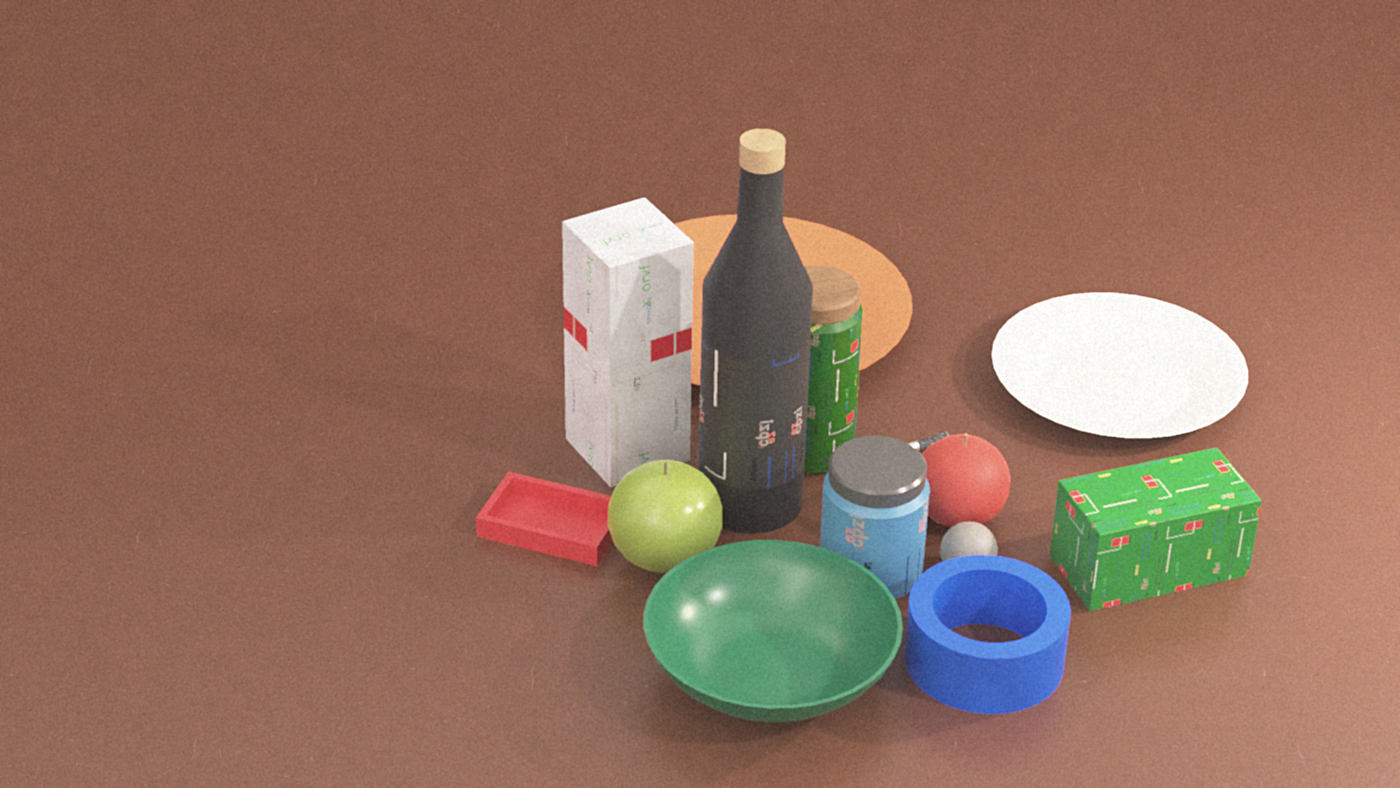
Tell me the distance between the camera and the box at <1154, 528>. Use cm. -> 180 cm.
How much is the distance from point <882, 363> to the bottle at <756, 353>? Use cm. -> 29 cm.
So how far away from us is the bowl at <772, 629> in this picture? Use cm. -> 180 cm.
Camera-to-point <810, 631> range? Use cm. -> 180 cm.
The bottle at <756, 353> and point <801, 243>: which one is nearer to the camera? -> The bottle at <756, 353>.
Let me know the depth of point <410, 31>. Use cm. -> 251 cm.
